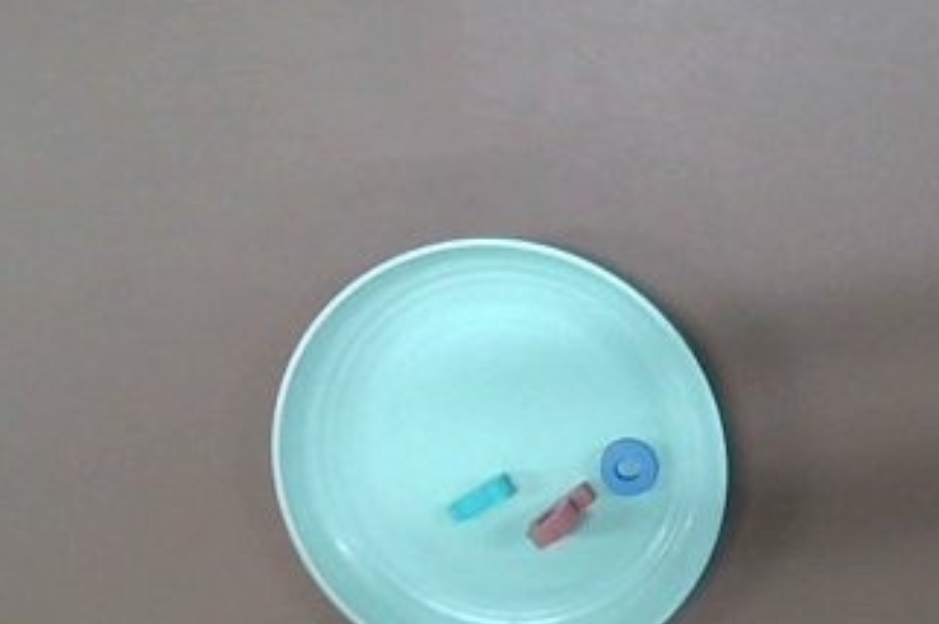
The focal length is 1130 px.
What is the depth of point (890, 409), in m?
0.482
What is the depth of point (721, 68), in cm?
45.8
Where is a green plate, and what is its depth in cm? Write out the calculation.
Location: (476, 360)
Edges: (275, 460), (727, 460)
Span in the image = 727 − 275 = 452 px
True span ≈ 19.5 cm
Distance = focal length × true span / span in the image = 1130 × 19.5 / 452 = 48.8 cm
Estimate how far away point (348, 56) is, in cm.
47.5
